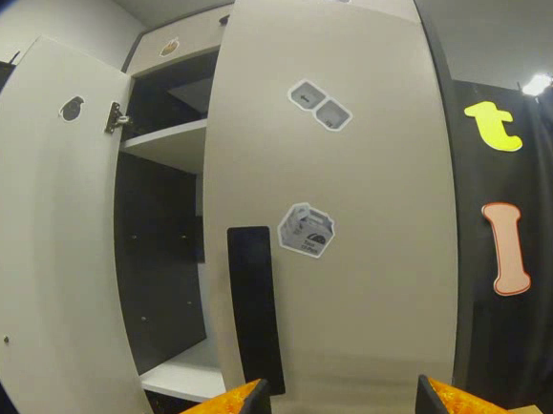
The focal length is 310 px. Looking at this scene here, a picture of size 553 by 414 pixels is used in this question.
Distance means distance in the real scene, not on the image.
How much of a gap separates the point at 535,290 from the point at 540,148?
62.9 centimetres

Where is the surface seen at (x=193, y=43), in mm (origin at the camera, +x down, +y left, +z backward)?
(-330, 162, -454)

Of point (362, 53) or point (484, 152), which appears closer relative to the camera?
point (362, 53)

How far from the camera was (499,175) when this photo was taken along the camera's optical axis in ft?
2.608

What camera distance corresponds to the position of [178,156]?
0.592m

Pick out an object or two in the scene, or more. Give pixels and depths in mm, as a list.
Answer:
- cabinet (178,86): 563 mm

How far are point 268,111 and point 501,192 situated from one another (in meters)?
0.828

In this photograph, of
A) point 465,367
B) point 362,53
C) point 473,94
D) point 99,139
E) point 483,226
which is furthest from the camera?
point 473,94

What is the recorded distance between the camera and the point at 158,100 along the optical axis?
587mm

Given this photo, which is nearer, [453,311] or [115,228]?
[453,311]

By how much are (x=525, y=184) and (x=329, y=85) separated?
0.877 meters

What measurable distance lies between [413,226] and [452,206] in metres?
0.052

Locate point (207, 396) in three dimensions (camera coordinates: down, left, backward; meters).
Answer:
(0.380, 0.148, -0.449)

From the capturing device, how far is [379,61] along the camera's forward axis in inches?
12.69

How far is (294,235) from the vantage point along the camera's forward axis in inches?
12.34

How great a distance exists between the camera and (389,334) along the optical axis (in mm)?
278

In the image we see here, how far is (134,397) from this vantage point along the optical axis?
45.5cm

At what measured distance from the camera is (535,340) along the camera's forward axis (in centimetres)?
58.8
